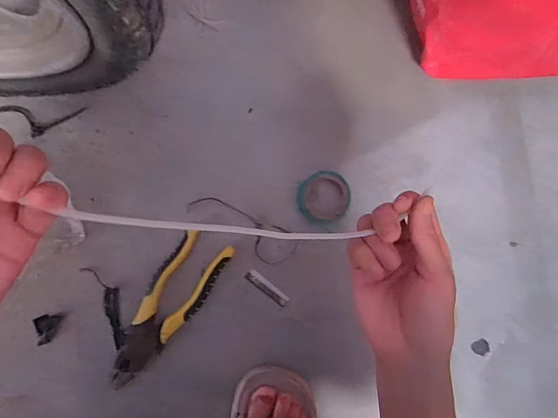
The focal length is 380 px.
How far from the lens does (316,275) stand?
17.97 inches

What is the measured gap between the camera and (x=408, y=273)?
26.1 cm

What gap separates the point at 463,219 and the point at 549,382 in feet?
0.786

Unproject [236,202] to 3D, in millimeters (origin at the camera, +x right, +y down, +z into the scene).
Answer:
(-49, -7, 452)

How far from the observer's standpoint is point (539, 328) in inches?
19.24

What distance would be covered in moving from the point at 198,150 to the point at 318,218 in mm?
160

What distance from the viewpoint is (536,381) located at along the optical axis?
479 millimetres

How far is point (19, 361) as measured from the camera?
1.407ft

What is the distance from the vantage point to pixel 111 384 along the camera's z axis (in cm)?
42.5

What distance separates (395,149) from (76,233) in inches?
15.06

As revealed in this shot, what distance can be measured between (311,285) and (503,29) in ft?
1.095

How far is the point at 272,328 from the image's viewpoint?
454 millimetres

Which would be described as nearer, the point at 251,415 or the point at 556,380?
the point at 251,415

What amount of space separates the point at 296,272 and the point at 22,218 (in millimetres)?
297

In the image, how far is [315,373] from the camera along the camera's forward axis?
0.467 metres

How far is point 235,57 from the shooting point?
452mm

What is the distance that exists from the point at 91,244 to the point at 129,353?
0.124 meters

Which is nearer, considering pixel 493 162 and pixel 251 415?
pixel 251 415

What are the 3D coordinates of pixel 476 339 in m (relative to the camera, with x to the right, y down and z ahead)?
(0.253, 0.167, 0.480)

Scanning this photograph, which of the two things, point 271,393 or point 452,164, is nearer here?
point 271,393

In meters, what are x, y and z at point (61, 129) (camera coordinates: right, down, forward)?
(-0.240, -0.088, 0.437)
